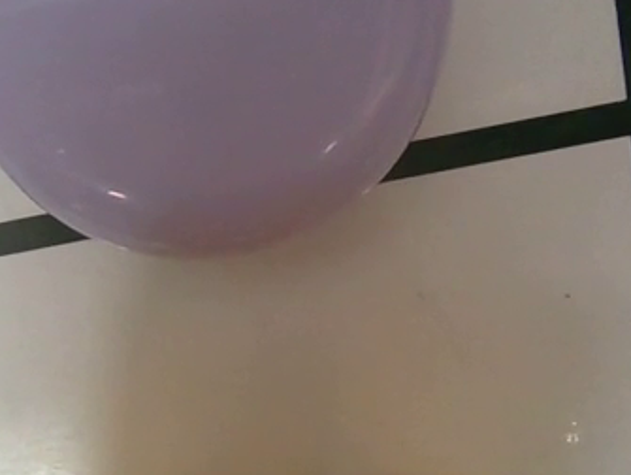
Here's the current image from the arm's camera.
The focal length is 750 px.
Question: Please tell me the depth of the round lavender case at (x=191, y=10) as seen from the camera. I need it in inches. Round it.
Answer: The range from the camera to the round lavender case at (x=191, y=10) is 3 in.

Question: Next, the distance between the round lavender case at (x=191, y=10) and the surface at (x=599, y=144). I need it in inches. Round it.
Answer: As the crow flies, the round lavender case at (x=191, y=10) to the surface at (x=599, y=144) is 2 in.

Question: Give me the range from the camera to the surface at (x=630, y=110). I need it in inches. Round it.
Answer: The distance between the camera and the surface at (x=630, y=110) comes out to 3 in.

Question: How far does the camera sit from the surface at (x=605, y=398)? I need it in inches. Round it.
Answer: The camera is separated from the surface at (x=605, y=398) by 4 in.

Question: Can you measure the surface at (x=630, y=110) to the surface at (x=262, y=257)? I need it in inches. Round it.
Answer: The direct distance between the surface at (x=630, y=110) and the surface at (x=262, y=257) works out to 2 in.

Question: Straight-line distance, the surface at (x=375, y=383) to the surface at (x=605, y=398)? I need it in inches. Round it.
Answer: The Euclidean distance from the surface at (x=375, y=383) to the surface at (x=605, y=398) measures 1 in.

